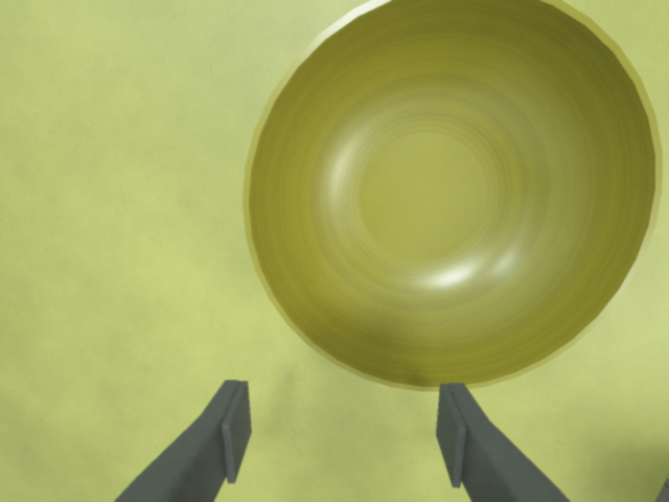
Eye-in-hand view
- Robot hand: nearer to the bowl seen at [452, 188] or to point [307, 206]?
- Point [307, 206]
- Does point [624, 391] lie on the left-hand or right-hand side of the gripper?
- Right
- am i left of point [201, 132]
- No
- Robot, how far forward along the tool axis is point [201, 132] from your fingertips? A rough figure will do.
- 13 centimetres
- How far must I push the gripper forward so the fingertips line up with point [624, 391]? A rough figure will do.
- 13 centimetres
